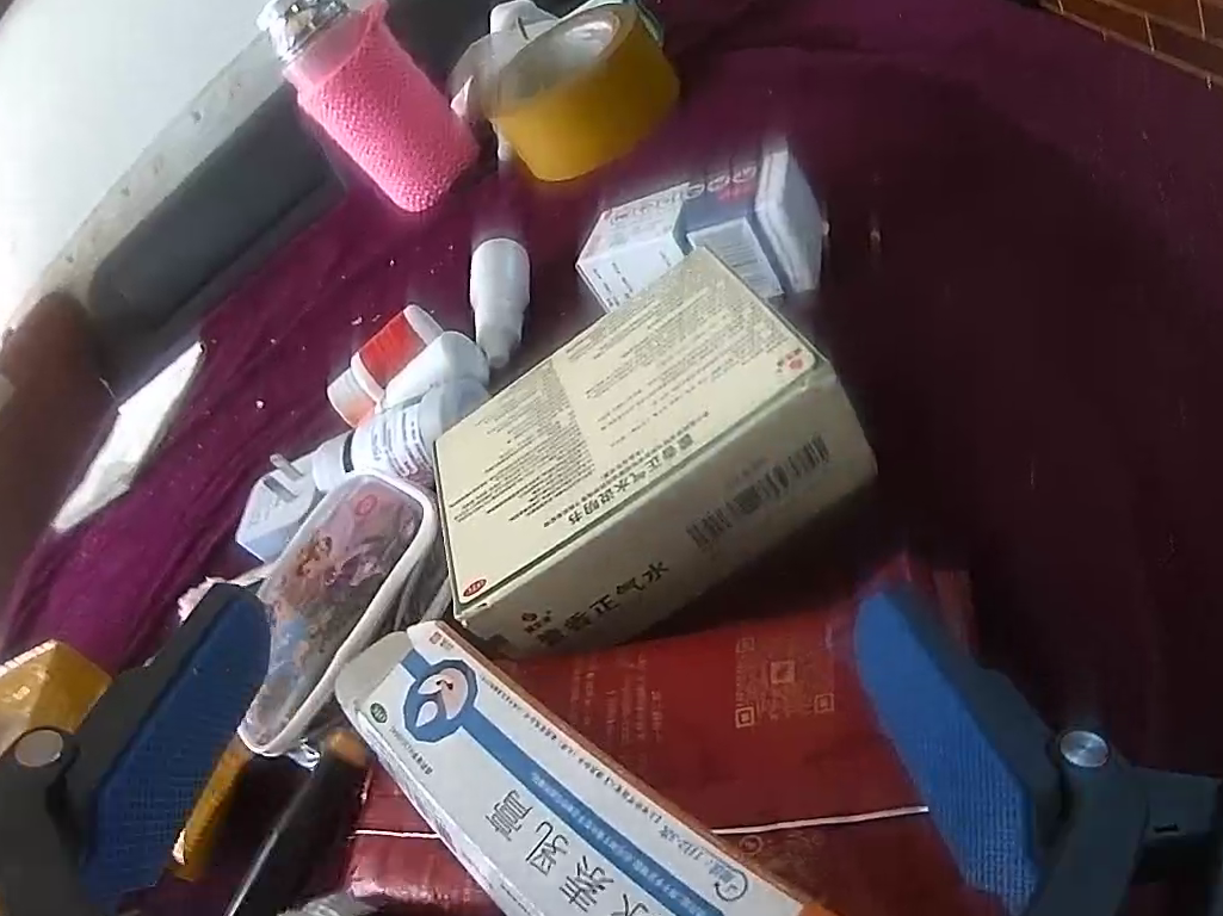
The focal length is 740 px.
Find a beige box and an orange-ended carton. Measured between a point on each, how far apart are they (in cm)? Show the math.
Beige box: pixel (655, 466), depth ≈ 15.7 cm
Orange-ended carton: pixel (619, 884), depth ≈ 9.5 cm
Difference across the image ≈ 6.1 cm
Depth difference = 15.7 − 9.5 = 6.2 cm
Distance = √(difference across the image² + depth difference²) = √(6.1² + 6.2²) = 8.7 cm
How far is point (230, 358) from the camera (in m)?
0.57
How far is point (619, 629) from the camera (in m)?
0.17
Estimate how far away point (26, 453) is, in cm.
135.0
